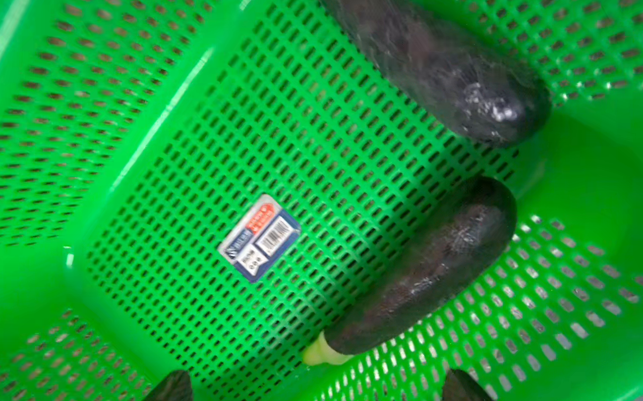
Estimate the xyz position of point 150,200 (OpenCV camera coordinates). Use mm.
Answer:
(-122, 0, 231)

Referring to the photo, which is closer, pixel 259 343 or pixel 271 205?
pixel 271 205

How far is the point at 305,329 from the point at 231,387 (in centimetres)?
7.9

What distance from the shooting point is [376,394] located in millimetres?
209

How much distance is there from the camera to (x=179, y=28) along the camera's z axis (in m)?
0.188

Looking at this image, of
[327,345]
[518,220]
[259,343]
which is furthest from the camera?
[259,343]

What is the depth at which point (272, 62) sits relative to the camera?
20.2 centimetres

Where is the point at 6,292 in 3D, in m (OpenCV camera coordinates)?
(-0.211, 0.057, 0.215)

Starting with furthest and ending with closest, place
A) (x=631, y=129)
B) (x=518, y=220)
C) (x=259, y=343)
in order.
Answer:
(x=259, y=343)
(x=518, y=220)
(x=631, y=129)

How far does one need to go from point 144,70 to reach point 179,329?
0.571ft

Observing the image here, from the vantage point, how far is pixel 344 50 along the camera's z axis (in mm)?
199

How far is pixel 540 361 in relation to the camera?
155 mm

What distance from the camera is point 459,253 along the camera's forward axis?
0.602ft

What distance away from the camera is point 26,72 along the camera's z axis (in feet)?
0.480

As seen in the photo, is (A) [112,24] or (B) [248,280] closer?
(A) [112,24]

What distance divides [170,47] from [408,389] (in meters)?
0.234

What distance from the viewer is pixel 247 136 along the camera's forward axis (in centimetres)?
21.4

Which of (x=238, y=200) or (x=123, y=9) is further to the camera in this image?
(x=238, y=200)

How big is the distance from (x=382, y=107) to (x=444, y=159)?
0.049 m

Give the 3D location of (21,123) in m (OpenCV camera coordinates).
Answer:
(-0.149, -0.036, 0.159)

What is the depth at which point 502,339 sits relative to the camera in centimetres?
17.4

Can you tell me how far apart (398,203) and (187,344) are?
187mm

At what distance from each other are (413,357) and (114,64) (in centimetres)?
23.4
